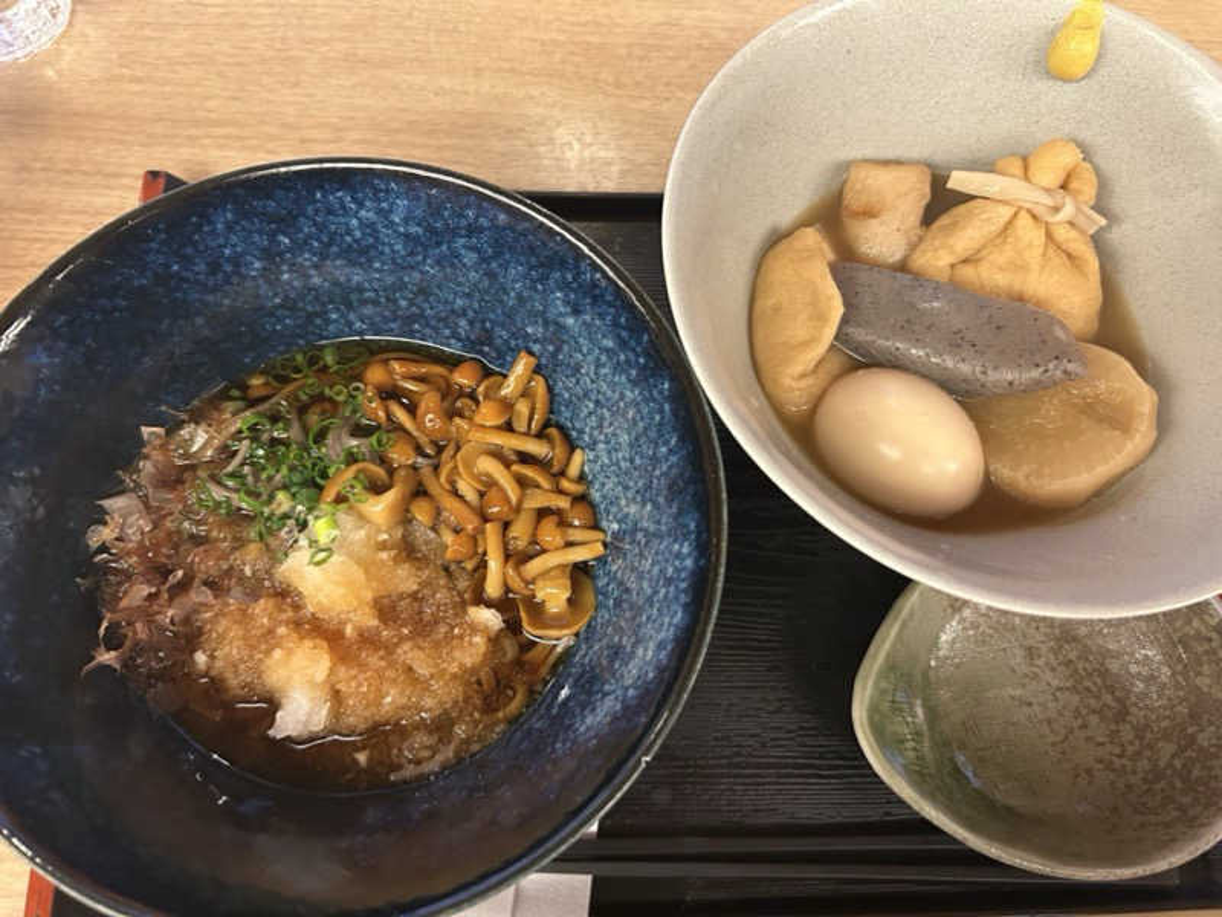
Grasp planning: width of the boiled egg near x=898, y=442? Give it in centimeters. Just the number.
3.9
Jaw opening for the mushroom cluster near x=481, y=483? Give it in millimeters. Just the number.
65
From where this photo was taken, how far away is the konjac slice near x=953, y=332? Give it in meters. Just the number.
0.306
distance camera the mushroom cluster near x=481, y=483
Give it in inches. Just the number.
13.2
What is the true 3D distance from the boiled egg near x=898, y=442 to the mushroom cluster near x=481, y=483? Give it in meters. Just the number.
0.133
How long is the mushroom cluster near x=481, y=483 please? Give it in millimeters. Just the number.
110
